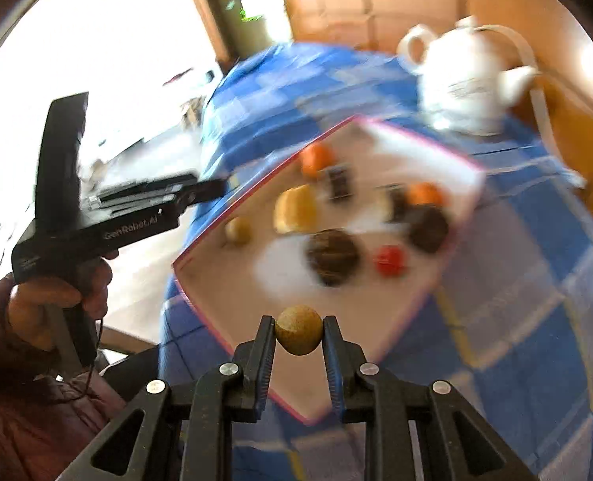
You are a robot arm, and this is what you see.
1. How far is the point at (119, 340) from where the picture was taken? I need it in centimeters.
28.1
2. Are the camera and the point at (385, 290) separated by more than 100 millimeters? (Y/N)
Y
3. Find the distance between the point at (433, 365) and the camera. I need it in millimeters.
146
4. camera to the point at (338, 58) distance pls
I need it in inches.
23.3
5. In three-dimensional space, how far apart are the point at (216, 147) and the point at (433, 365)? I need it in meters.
0.416
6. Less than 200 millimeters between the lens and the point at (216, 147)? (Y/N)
N
